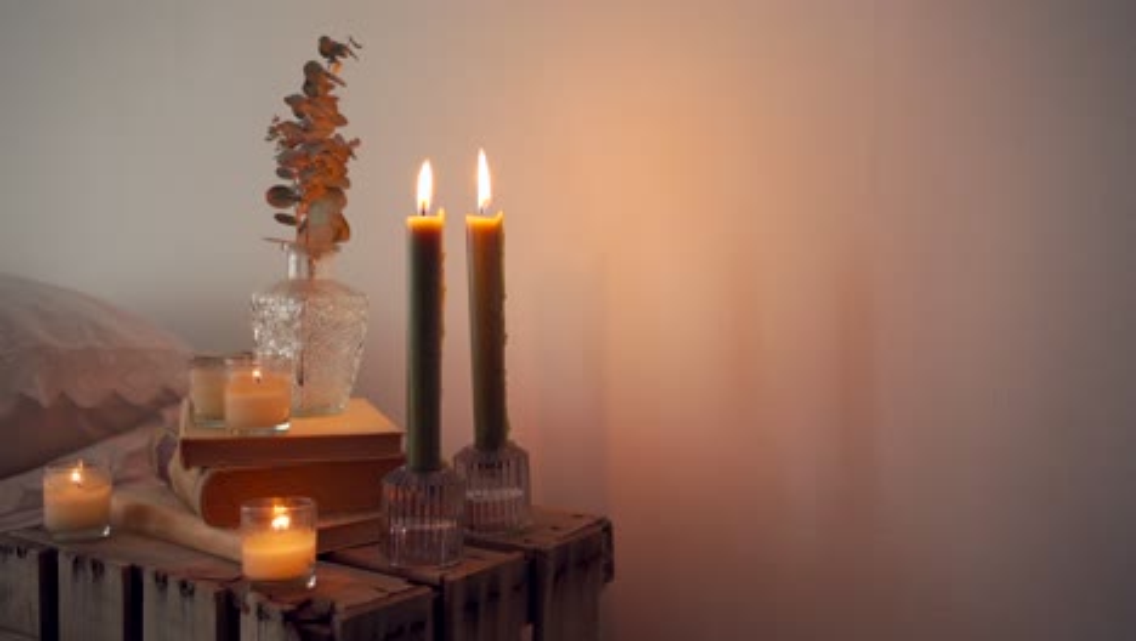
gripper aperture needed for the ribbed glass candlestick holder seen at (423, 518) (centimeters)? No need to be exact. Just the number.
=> 5
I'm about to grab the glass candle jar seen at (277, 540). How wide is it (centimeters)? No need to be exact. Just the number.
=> 5
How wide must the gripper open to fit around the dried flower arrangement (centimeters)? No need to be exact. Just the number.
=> 6
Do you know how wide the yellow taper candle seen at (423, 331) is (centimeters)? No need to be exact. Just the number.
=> 2
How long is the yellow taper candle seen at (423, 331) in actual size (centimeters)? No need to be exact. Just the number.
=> 20
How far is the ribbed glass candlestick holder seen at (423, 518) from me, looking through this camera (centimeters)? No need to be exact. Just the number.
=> 99
